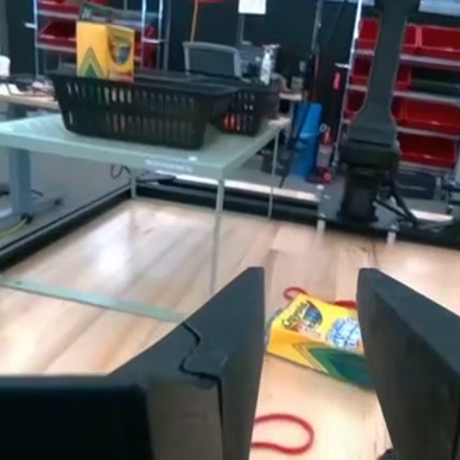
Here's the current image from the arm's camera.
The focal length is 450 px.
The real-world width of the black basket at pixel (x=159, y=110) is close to 2.2 inches.
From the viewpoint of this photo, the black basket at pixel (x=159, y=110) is 15.3 inches away.
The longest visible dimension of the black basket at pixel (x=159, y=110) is 5.8 inches.
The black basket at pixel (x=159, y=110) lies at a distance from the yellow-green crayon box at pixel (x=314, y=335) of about 9.1 inches.
